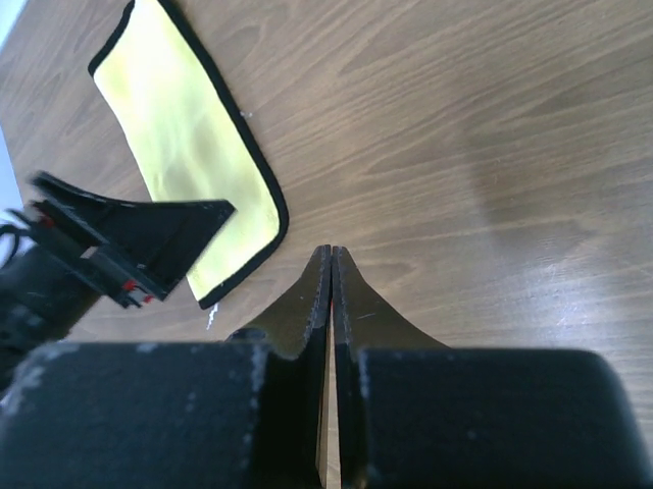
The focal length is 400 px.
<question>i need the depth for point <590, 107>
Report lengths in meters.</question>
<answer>0.217 meters.</answer>
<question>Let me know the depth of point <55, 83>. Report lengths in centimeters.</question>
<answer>59.8 centimeters.</answer>
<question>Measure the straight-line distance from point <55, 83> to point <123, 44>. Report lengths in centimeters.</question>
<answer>22.3 centimeters.</answer>
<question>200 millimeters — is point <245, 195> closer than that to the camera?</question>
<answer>No.</answer>
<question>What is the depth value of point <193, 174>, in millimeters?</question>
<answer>406 millimeters.</answer>
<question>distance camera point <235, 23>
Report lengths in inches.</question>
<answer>14.1 inches.</answer>
